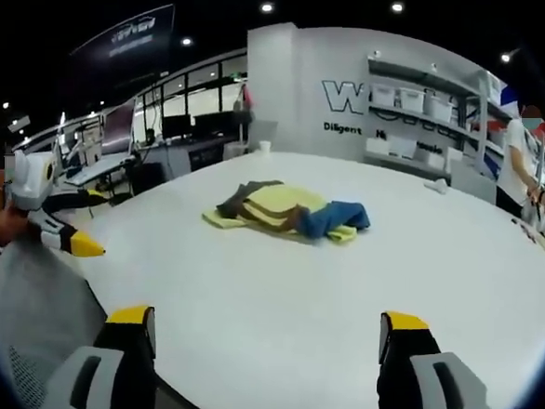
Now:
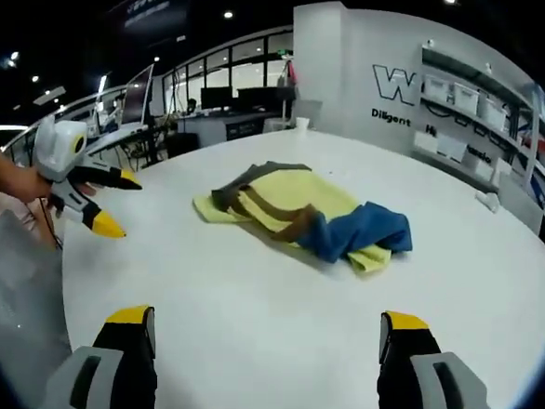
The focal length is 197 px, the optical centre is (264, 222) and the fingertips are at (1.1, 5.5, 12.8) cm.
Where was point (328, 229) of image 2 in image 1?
[313, 218]
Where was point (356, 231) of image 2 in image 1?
[329, 218]
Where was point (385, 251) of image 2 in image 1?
[352, 228]
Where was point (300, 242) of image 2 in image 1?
[297, 228]
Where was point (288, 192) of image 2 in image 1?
[278, 199]
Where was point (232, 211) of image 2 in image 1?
[241, 217]
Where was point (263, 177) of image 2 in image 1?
[255, 191]
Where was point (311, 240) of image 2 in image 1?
[303, 226]
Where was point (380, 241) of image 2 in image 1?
[346, 222]
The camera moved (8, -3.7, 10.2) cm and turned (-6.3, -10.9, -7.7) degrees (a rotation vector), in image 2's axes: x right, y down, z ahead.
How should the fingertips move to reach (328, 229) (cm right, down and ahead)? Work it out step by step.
Match in image 1: (313, 218)
Lens distortion: small
Corrected for the turn = (313, 218) rotated by (6.3, 10.9, 7.7) degrees = (357, 205)
Disparity in x = 357 - 328 = 29 px
Pixels from centre = 357 - 264 = 93 px
Depth = (focal length * move right - pixels from centre * move ahead) / disparity = (197 * 8 - 93 * 10.2) / 29 = (1576 - 948.6) / 29 = 627.4 / 29 = 21.6 cm
Right of the camera: about 7.2 cm
Down from the camera: about 0.8 cm
Offset = (right, down, depth) - fingertips = (7.2, 0.8, 21.6) - (1.1, 5.5, 12.8) = (6.1, -4.7, 8.8) cm
Would closing now pinch that exact spot? no
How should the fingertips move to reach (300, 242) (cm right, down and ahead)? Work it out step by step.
Match in image 1: (297, 228)
Lens distortion: small
Corrected for the turn = (297, 228) rotated by (6.3, 10.9, 7.7) degrees = (338, 213)
Disparity in x = 338 - 300 = 38 px
Pixels from centre = 338 - 264 = 74 px
Depth = (focal length * move right - pixels from centre * move ahead) / disparity = (197 * 8 - 74 * 10.2) / 38 = (1576 - 754.8) / 38 = 821.2 / 38 = 21.6 cm
Right of the camera = (x - centre x) * depth / focal length = (300 - 264) * 21.6 / 197 = 3.9 cm
Down from the camera = (y - centre y) * depth / focal length = (242 - 222) * 21.6 / 197 = 2.2 cm
Offset = (right, down, depth) - fingertips = (3.9, 2.2, 21.6) - (1.1, 5.5, 12.8) = (2.8, -3.3, 8.8) cm
Would closing now pinch that exact spot? no
